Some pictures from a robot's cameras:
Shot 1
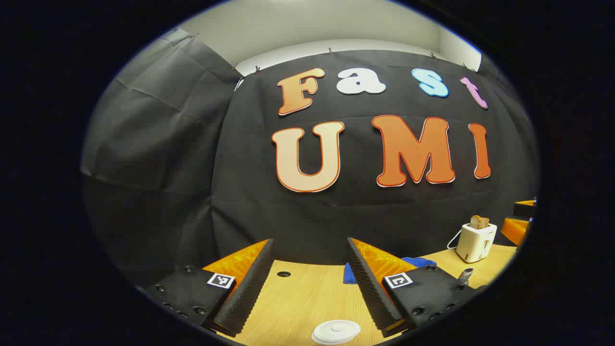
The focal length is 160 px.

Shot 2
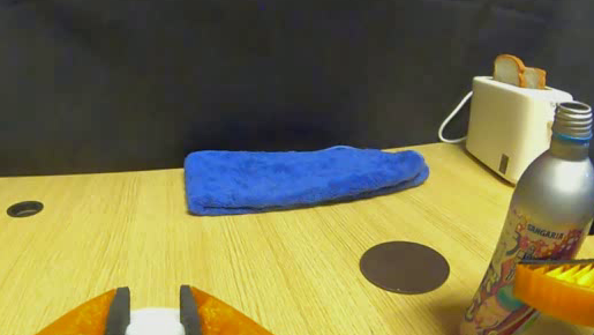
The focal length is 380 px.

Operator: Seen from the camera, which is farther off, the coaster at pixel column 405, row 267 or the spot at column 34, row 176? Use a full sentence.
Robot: For the coaster at pixel column 405, row 267 versus the spot at column 34, row 176, the deeper object is the spot at column 34, row 176.
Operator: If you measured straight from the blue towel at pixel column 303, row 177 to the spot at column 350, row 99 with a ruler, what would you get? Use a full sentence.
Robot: A straight line from the blue towel at pixel column 303, row 177 to the spot at column 350, row 99 would be 7.2 inches long.
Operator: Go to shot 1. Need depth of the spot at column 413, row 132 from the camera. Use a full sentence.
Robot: In camera coordinates, the spot at column 413, row 132 has a depth of 19.6 inches.
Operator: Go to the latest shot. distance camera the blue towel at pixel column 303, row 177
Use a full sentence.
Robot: The distance from the camera to the blue towel at pixel column 303, row 177 is 22.1 inches.
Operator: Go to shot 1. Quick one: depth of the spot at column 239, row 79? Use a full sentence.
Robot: Seen from the camera, the spot at column 239, row 79 lies at a depth of 34.8 inches.
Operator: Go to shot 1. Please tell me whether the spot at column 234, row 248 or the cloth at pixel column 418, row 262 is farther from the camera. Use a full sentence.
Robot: Of the spot at column 234, row 248 and the cloth at pixel column 418, row 262, the one sitting further away is the spot at column 234, row 248.
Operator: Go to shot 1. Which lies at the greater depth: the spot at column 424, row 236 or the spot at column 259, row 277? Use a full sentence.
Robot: Of the spot at column 424, row 236 and the spot at column 259, row 277, the more distant from the viewpoint is the spot at column 424, row 236.
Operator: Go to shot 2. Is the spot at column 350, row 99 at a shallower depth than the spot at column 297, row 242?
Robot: Nope
